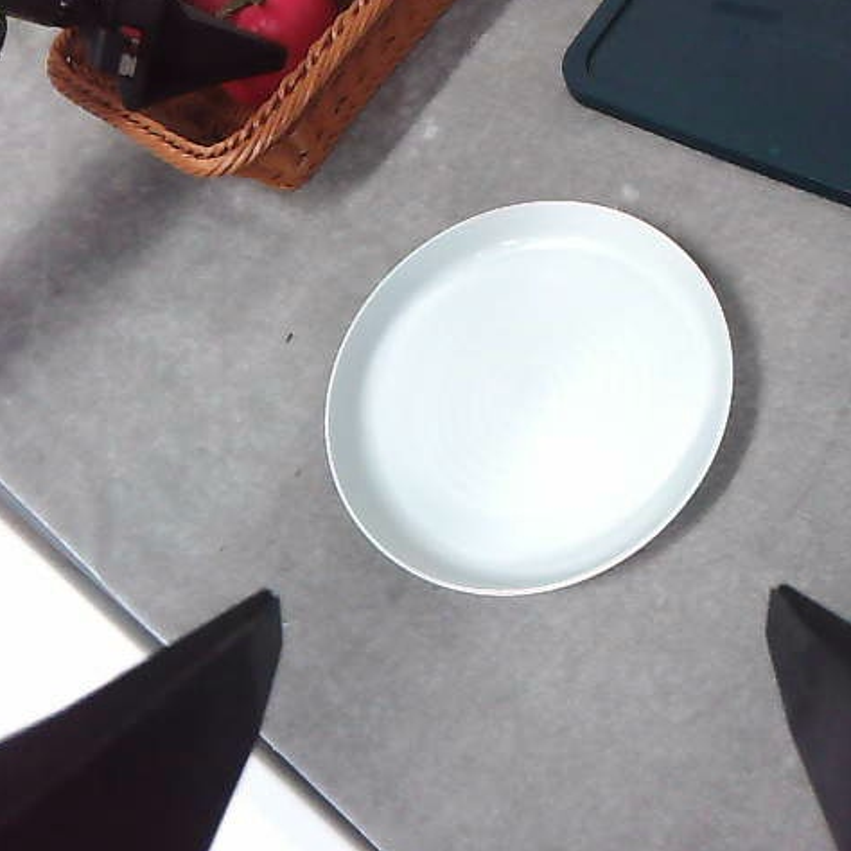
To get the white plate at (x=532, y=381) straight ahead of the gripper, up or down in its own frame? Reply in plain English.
You'd move down.
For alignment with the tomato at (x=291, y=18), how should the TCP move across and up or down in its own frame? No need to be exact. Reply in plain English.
The alignment correction needed for the tomato at (x=291, y=18) in the tool frame is 13 cm left and 11 cm up.
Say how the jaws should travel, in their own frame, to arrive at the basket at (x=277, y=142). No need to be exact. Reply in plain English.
The gripper should go 13 cm left, 5 cm up and 34 cm forward.
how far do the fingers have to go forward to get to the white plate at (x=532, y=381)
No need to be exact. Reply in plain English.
25 cm more.
